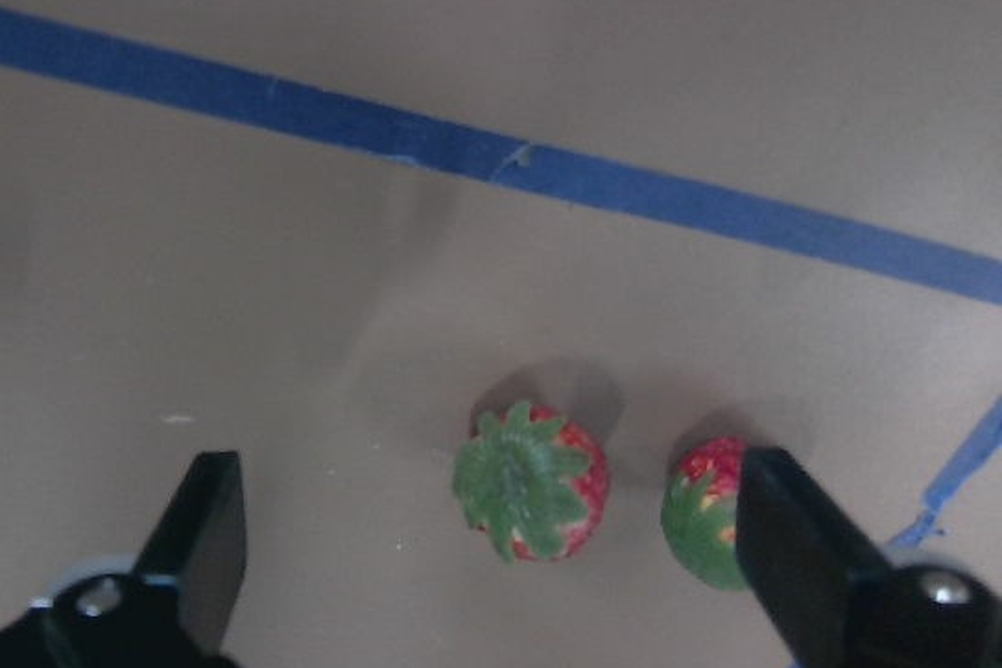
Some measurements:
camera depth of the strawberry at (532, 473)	16.7 centimetres
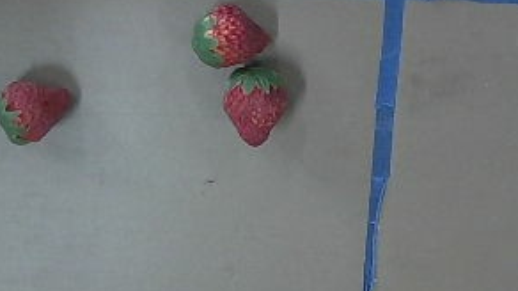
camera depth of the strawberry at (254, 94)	40.6 centimetres
